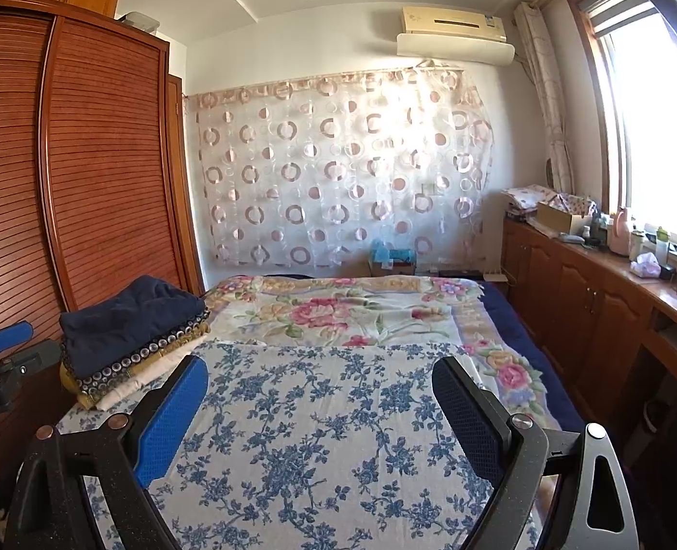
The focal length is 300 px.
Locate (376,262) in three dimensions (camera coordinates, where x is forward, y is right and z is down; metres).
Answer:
(2.060, 0.260, -0.086)

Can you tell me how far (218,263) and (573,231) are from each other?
2549 mm

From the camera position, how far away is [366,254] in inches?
87.44

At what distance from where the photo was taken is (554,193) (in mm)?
1494

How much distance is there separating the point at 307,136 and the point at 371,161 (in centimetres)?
48.9

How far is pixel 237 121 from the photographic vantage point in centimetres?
197.9

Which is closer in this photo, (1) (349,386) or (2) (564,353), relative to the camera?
(1) (349,386)

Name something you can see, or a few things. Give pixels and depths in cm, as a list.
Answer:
- wardrobe (81, 166): 62.3 cm

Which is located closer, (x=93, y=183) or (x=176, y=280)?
(x=93, y=183)

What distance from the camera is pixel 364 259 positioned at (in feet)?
7.332

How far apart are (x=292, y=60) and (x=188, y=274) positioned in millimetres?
1722

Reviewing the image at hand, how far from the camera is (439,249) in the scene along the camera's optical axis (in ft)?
6.962

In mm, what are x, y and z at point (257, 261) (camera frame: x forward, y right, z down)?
(2334, -644, -108)

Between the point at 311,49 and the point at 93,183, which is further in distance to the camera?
the point at 311,49

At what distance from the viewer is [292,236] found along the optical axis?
88.13 inches

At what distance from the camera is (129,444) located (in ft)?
0.177

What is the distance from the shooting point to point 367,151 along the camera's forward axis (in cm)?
199.4

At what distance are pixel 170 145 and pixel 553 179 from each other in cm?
231.6
